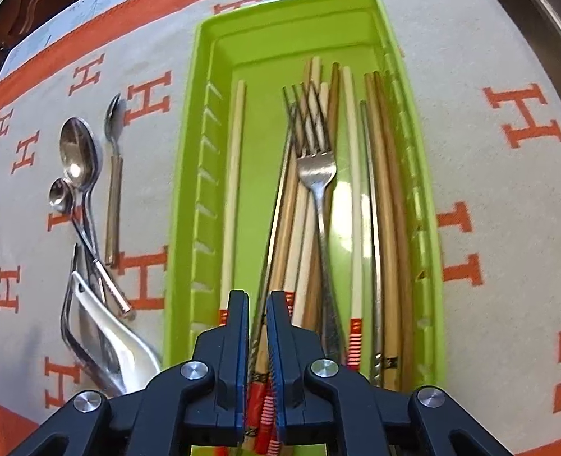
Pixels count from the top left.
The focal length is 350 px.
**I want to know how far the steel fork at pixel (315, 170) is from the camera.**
18.3 centimeters

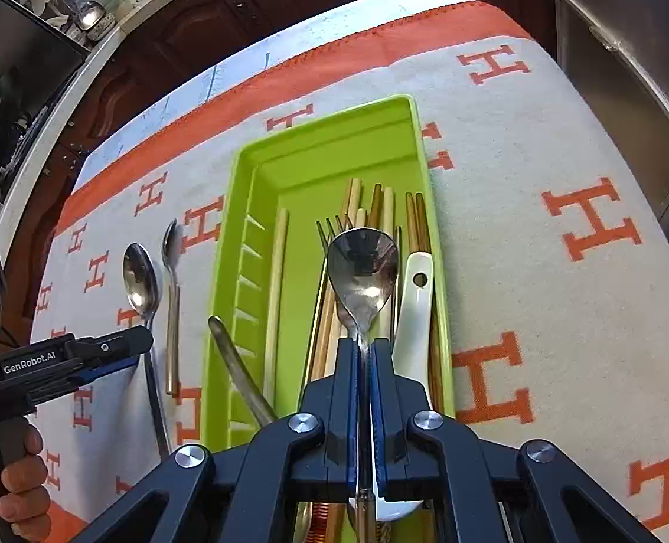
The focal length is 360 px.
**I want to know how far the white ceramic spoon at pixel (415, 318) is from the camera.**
14.4 centimeters

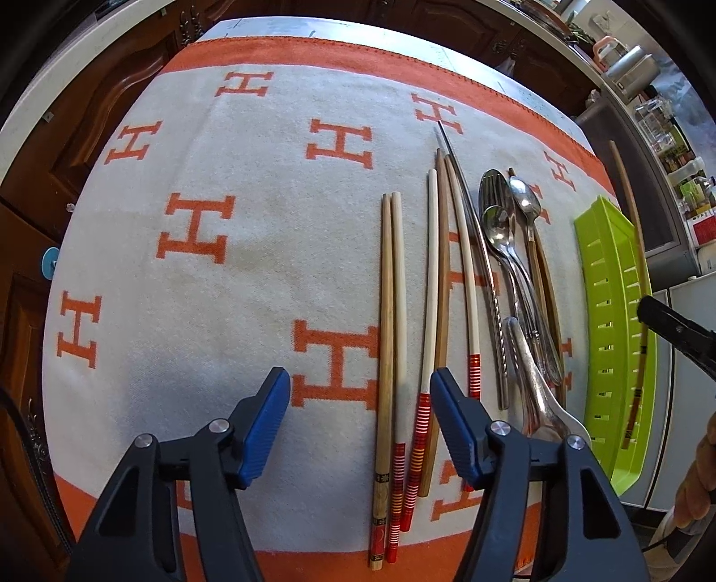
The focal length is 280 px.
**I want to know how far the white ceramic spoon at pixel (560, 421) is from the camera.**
13.0 centimeters

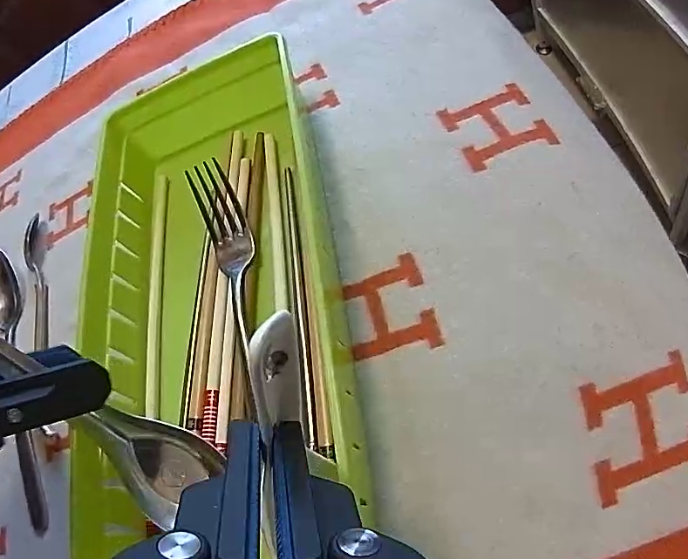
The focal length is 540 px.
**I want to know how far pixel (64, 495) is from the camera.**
23.7 centimeters

